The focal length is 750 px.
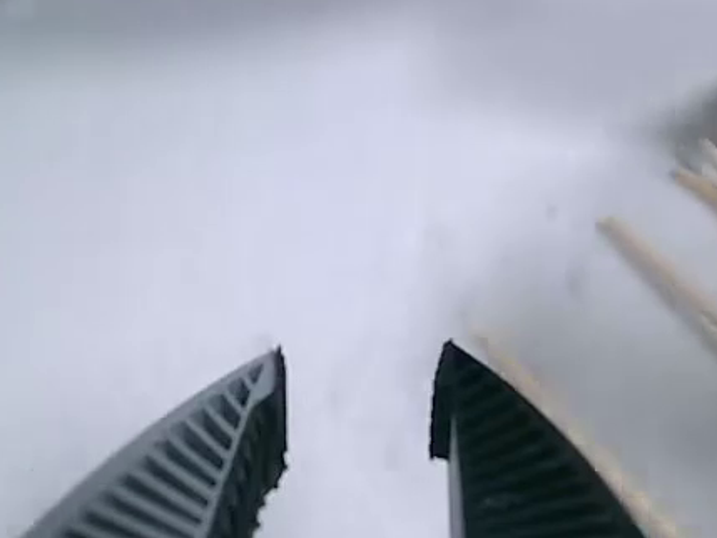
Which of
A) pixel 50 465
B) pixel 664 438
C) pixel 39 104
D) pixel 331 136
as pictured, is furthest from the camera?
pixel 39 104

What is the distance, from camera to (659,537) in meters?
0.20

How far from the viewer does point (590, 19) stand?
0.32 metres

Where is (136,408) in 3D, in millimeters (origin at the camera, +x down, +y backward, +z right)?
(47, -255, -75)

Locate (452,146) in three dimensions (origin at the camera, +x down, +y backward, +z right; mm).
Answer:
(-48, -296, 37)

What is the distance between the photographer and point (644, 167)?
0.882ft

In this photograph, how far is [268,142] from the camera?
0.32 metres

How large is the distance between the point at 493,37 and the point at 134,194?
171 mm

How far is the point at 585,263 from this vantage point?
0.25 m

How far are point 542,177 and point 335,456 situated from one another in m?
0.12

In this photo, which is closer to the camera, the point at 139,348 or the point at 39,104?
the point at 139,348

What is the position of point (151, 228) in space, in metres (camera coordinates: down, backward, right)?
(-0.017, -0.306, -0.085)

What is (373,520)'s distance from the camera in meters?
0.22

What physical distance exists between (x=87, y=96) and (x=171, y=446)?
31.3 centimetres

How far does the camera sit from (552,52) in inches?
12.37

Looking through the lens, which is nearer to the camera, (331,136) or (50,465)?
(50,465)

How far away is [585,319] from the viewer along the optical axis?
0.24m

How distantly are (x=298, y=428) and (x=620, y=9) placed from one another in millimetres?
222

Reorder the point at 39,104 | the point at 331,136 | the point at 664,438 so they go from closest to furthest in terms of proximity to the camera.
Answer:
the point at 664,438 → the point at 331,136 → the point at 39,104

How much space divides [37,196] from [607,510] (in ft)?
0.99

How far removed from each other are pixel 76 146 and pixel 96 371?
0.13 meters

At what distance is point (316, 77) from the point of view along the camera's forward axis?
0.34 meters

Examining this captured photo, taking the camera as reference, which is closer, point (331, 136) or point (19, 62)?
point (331, 136)
